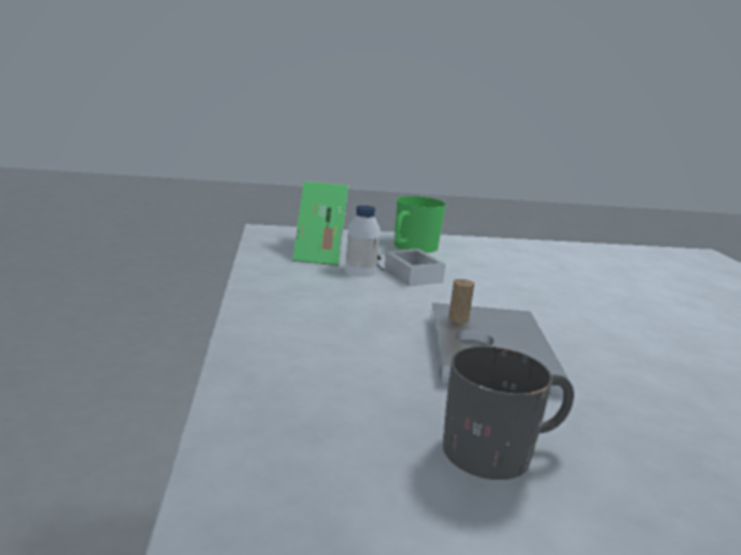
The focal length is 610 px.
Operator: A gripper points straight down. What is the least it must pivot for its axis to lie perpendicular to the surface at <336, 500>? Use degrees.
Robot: 0°
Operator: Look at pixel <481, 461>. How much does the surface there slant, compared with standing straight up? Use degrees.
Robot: 4°
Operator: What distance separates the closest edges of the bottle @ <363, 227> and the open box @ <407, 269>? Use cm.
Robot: 1.8 cm
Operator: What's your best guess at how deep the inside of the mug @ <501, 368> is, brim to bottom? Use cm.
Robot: 7.7 cm
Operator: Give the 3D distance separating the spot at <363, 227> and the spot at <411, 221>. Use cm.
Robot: 17.4 cm
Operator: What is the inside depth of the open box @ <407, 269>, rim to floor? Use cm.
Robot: 2.4 cm
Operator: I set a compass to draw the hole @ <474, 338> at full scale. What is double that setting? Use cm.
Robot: 4.6 cm
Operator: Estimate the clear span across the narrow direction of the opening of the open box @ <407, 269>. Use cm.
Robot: 4.9 cm
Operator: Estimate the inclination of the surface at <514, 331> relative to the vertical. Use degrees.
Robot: 90°
